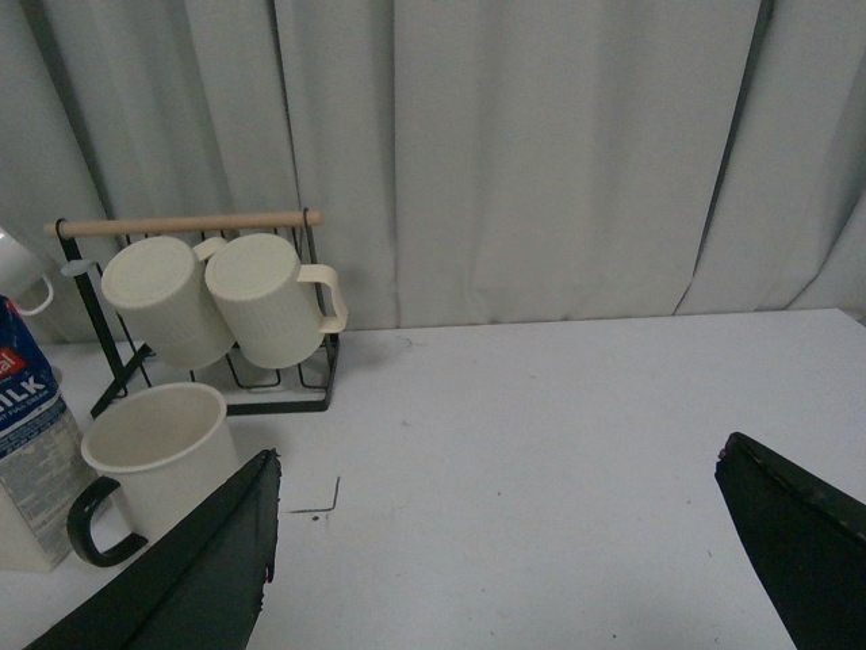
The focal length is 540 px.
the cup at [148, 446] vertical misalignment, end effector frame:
down 21.4 cm
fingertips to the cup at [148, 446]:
39.4 cm
